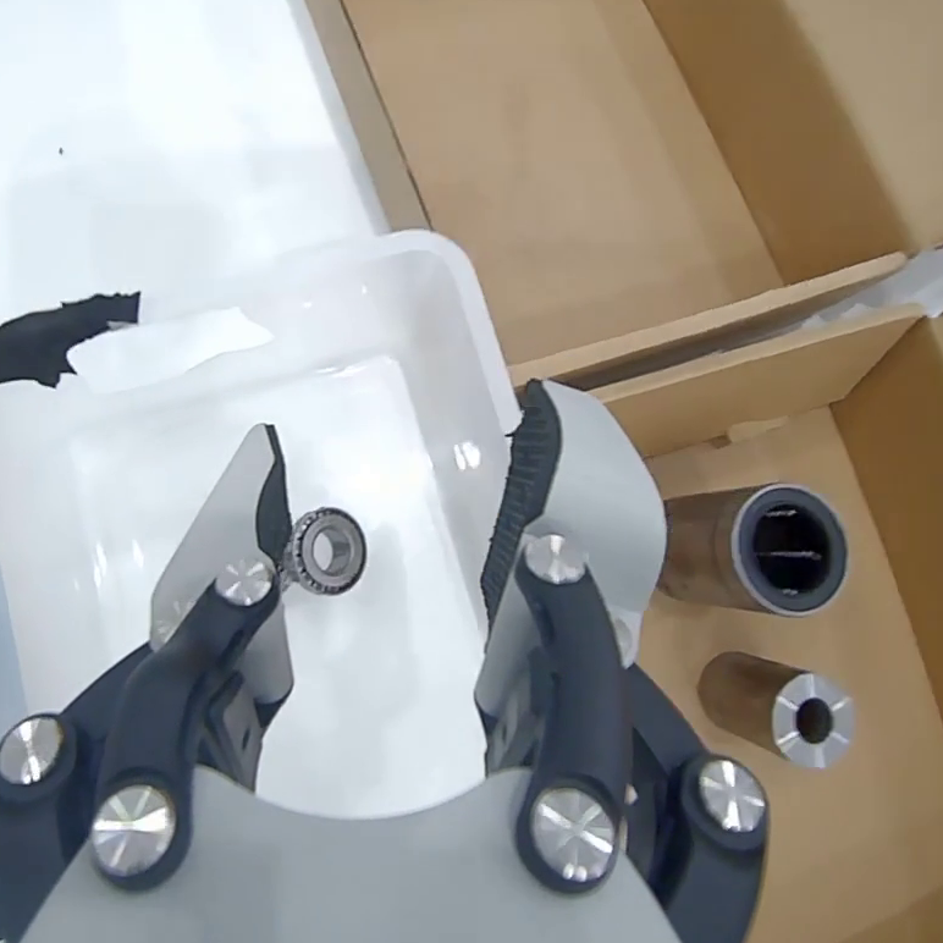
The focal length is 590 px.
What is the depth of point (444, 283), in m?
0.213
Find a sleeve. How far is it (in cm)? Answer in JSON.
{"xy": [748, 556], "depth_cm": 21.5}
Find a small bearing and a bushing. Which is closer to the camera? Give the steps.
Small bearing: pixel (329, 549), depth: about 27.0 cm
Bushing: pixel (778, 707), depth: about 22.3 cm
Comparison: 22.3 < 27.0
Closer to the camera: bushing
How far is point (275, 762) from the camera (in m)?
0.259
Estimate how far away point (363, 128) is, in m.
0.294
